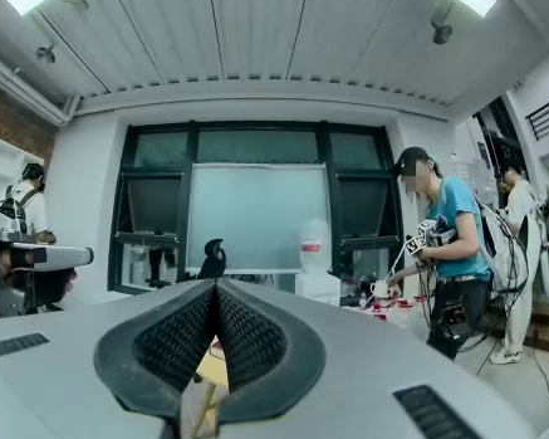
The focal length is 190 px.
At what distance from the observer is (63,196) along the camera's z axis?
1.398m

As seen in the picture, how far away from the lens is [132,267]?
6.412 feet

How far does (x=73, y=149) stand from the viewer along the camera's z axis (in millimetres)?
1444

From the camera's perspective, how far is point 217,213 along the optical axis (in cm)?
205.7

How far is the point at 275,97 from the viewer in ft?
6.087

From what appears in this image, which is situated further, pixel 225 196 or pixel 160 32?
pixel 225 196

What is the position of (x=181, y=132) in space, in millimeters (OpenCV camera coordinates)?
(-1185, -1129, 2102)

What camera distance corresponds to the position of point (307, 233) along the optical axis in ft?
5.382

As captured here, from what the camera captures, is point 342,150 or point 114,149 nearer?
point 114,149

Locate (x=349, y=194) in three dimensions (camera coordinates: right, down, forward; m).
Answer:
(0.938, -0.289, 2.376)

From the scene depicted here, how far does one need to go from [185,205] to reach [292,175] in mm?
1278

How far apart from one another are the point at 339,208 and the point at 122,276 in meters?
2.762

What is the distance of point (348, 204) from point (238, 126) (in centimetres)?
168.0

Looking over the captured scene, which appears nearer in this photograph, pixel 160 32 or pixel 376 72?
pixel 160 32

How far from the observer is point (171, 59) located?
1.284 meters

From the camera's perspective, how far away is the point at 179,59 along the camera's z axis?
1.309 m

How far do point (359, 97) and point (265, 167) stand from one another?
1.441m

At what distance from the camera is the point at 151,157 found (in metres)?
2.033

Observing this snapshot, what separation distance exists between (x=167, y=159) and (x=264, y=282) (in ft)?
6.389

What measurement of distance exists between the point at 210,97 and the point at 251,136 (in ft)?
2.389

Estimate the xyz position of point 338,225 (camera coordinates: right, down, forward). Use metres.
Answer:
(0.705, 0.077, 2.155)
